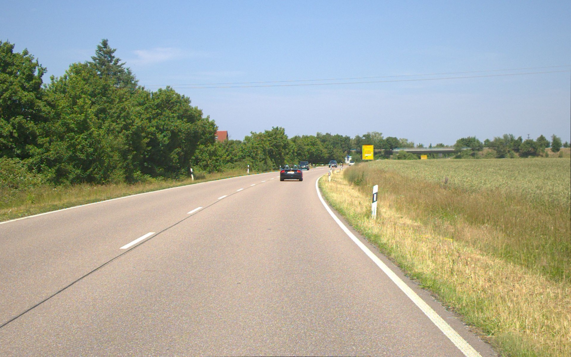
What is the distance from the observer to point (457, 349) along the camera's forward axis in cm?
836

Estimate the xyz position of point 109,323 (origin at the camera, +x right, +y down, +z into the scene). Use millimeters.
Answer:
(-1606, 1366, 9416)

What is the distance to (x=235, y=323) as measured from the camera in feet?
31.7

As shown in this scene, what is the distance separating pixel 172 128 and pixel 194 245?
57975 mm

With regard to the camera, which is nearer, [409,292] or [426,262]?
[409,292]

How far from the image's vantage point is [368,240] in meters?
19.4

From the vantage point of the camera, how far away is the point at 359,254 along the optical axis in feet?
54.8

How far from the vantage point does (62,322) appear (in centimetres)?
957

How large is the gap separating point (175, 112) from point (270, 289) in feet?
213

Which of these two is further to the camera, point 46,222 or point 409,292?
point 46,222

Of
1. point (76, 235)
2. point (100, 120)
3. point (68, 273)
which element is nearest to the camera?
point (68, 273)

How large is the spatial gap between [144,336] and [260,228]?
13.6 metres

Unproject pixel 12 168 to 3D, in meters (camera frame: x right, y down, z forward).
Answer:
(-11.46, -0.27, 42.99)

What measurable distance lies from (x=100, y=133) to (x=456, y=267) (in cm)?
4457

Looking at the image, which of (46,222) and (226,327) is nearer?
(226,327)

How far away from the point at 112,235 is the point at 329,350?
1283cm

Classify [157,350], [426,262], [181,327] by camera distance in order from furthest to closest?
[426,262]
[181,327]
[157,350]

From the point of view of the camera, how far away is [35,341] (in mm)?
8634

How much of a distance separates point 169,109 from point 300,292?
64837 mm

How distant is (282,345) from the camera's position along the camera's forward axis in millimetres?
8423

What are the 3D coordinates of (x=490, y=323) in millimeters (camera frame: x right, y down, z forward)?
(1901, 1360, 9365)

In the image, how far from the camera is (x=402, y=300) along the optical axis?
11.3 metres

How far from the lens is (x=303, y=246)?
17965mm
